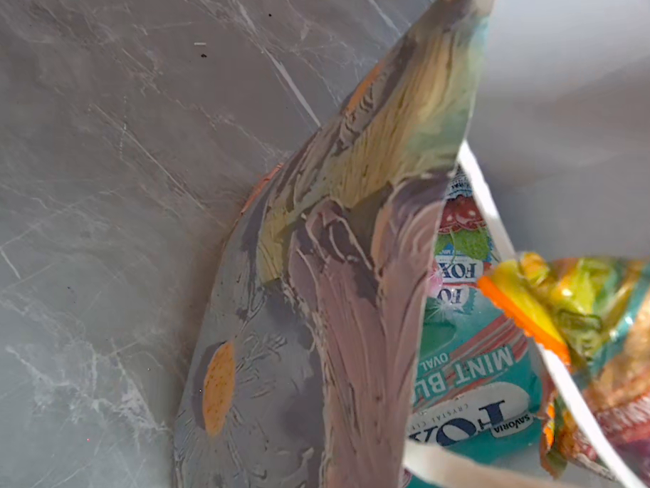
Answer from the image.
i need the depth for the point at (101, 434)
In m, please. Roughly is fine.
Approx. 0.29 m.
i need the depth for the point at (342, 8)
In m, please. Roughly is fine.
Approx. 0.42 m.
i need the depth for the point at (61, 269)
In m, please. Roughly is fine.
Approx. 0.30 m.
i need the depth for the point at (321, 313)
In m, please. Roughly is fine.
Approx. 0.12 m.
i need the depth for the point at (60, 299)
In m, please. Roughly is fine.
Approx. 0.30 m.
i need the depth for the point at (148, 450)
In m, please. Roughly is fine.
Approx. 0.30 m.
